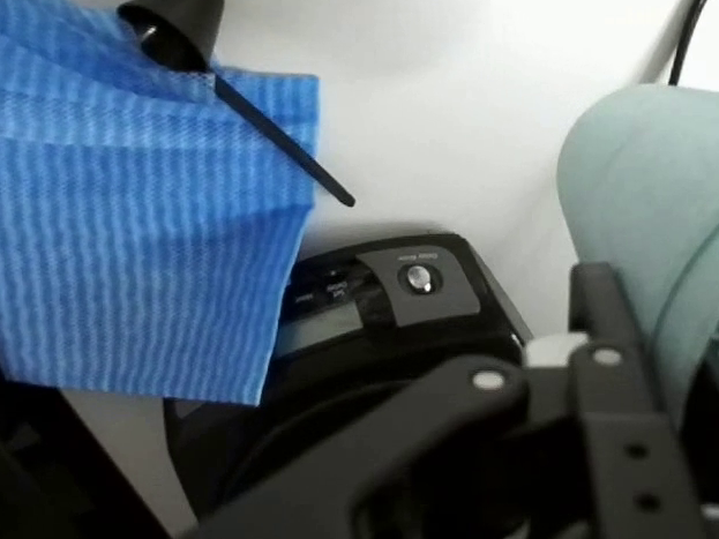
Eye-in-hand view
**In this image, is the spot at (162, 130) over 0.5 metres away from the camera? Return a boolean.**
False

